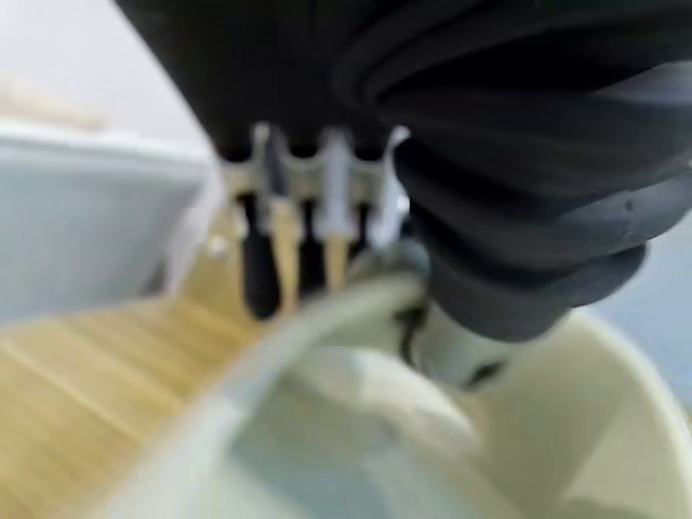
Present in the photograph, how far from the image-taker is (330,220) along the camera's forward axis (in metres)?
0.147

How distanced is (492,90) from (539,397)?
6.33 inches

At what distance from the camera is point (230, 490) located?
12.8 centimetres

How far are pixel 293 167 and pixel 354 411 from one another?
11.7 centimetres

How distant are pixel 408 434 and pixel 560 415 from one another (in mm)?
74

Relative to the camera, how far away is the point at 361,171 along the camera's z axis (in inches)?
4.95

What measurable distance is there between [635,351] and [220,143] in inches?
7.77

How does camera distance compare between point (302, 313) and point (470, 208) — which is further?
point (302, 313)

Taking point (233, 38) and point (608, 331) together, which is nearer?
point (233, 38)

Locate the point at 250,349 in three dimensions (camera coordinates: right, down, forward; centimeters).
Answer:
(-2.7, 1.9, 9.0)

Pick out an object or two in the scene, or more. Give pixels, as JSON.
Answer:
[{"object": "slipper wall", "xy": [324, 324]}]

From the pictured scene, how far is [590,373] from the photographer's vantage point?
0.161 meters

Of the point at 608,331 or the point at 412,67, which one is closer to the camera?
the point at 412,67

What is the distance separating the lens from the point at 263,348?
8.8 centimetres

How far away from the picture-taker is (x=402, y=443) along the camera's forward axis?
0.172 m

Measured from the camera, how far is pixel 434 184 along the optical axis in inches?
2.90

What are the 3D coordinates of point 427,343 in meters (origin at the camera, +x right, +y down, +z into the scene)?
(0.032, 0.027, 0.144)

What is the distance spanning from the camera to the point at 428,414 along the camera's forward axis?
0.585 feet
